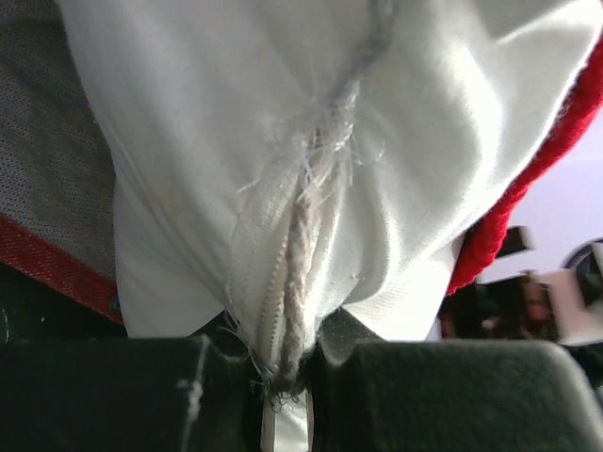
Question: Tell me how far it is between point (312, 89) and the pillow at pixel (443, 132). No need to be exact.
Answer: 4 centimetres

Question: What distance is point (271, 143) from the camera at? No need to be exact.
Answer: 9 centimetres

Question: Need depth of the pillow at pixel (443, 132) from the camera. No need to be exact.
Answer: 10 centimetres

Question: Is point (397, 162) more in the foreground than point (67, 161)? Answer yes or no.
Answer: yes

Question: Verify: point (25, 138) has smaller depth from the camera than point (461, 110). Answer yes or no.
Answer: no

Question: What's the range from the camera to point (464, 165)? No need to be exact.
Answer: 10 centimetres

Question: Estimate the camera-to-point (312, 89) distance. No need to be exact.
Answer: 9 centimetres

